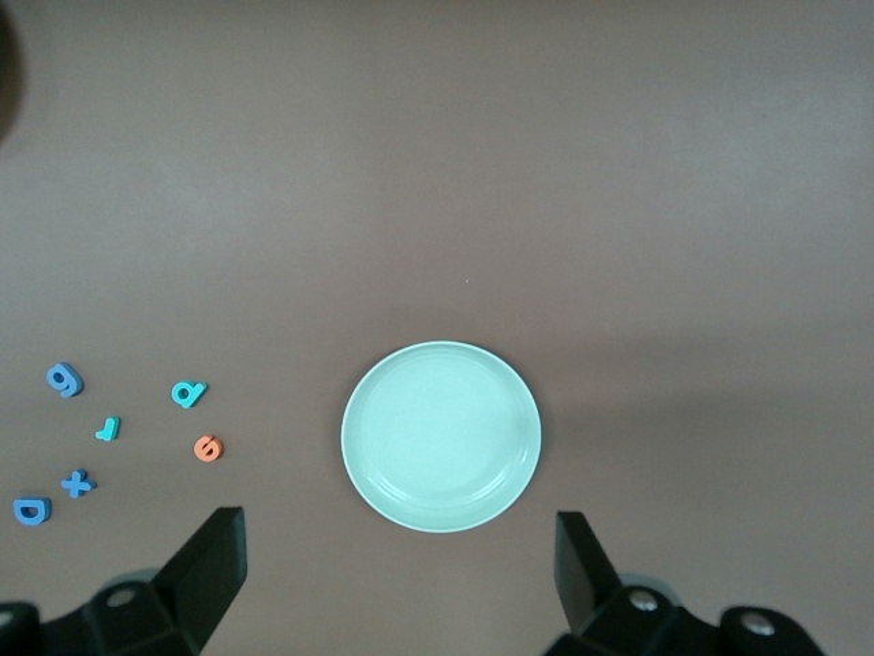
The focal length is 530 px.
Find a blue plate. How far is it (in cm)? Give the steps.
Location: (441, 422)
Edges: (342, 437), (540, 437)
Span in the image = 540 − 342 = 198 px
Real span ≈ 19.9 cm
Distance from the camera = focal length × real span / span in the image = 530 × 19.9 / 198 = 53.3 cm
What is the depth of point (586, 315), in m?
0.53
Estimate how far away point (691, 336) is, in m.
0.53
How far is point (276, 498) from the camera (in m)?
0.56
